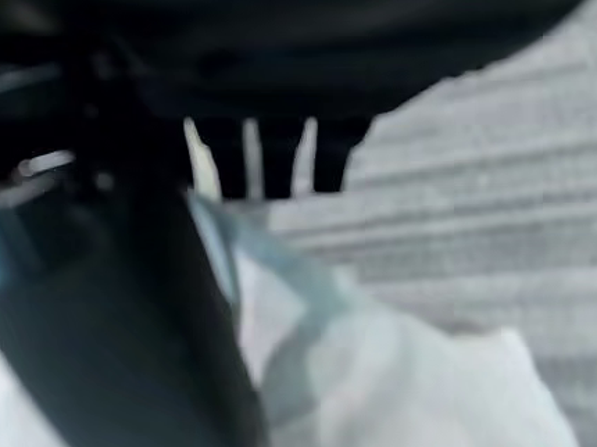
Along the viewing direction, how far away is the spot at pixel x=110, y=171?
6.2 centimeters.

Guess how far the spot at pixel x=304, y=57 is from the lens.
The camera is 5.7 centimeters from the spot at pixel x=304, y=57.

Checking: how far is the spot at pixel x=210, y=104 from the spot at pixel x=110, y=171?
My estimate is 2.0 centimeters.

